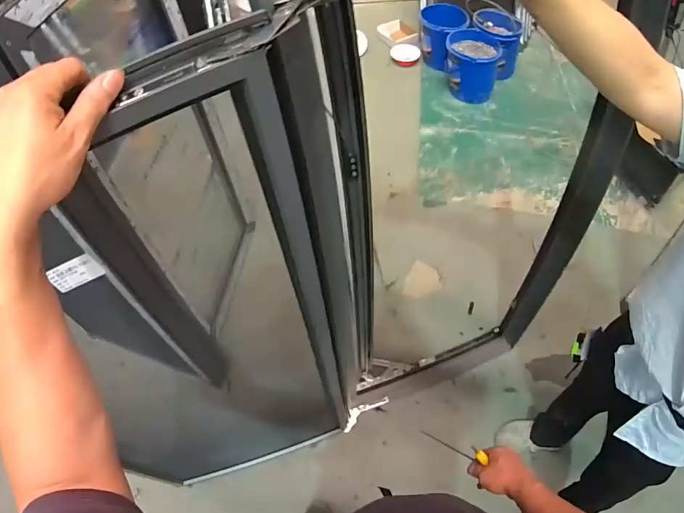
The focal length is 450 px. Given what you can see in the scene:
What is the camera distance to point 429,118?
2152 mm

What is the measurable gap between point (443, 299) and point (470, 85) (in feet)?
3.601

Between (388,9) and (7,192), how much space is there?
2.815 meters

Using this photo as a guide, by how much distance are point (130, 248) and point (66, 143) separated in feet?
2.380

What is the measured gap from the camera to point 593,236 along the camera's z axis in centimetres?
163.0

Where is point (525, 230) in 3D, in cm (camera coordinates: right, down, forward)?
(80.2, -9.5, 181.5)

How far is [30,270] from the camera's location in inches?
9.81

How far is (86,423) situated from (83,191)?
0.627m

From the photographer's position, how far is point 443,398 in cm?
146.7

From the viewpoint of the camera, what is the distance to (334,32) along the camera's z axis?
0.489 metres

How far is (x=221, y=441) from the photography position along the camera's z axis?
4.423ft

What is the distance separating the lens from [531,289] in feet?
3.948

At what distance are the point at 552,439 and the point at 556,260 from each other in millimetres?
541

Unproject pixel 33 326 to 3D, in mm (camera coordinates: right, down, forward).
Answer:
(-208, 53, 252)

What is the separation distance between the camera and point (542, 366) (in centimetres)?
149.7

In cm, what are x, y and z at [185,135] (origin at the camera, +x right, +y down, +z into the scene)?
(-44.9, -35.4, 121.0)

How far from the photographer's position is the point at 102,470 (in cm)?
28.9

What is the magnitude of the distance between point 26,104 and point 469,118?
2.222 metres
